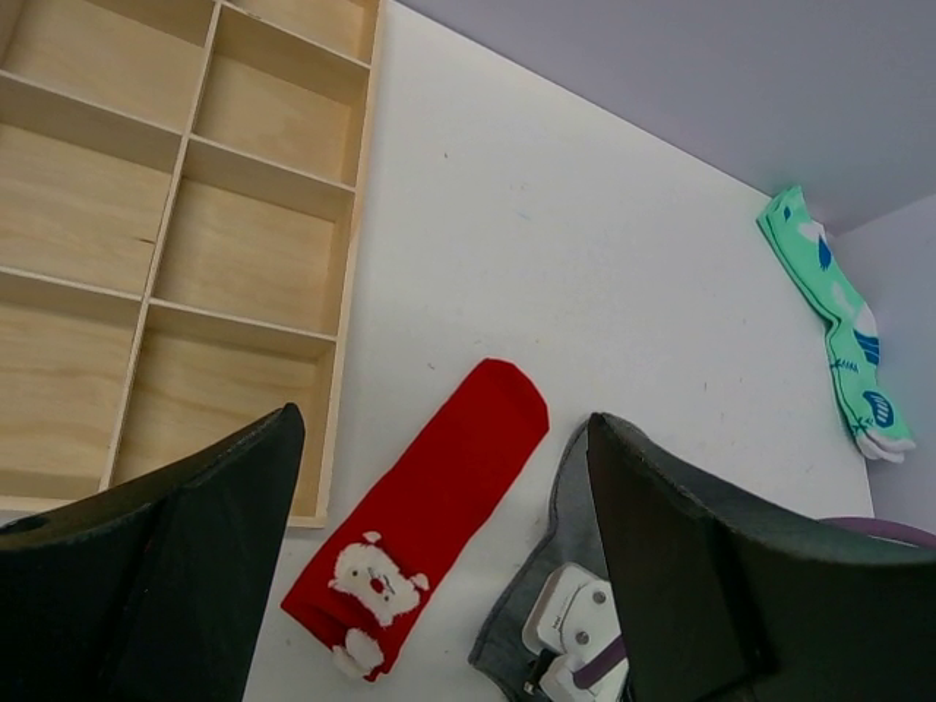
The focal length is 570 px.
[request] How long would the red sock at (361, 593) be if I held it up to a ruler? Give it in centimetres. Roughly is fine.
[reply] 24 centimeters
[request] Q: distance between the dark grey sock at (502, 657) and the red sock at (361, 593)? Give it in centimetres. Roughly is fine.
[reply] 12 centimeters
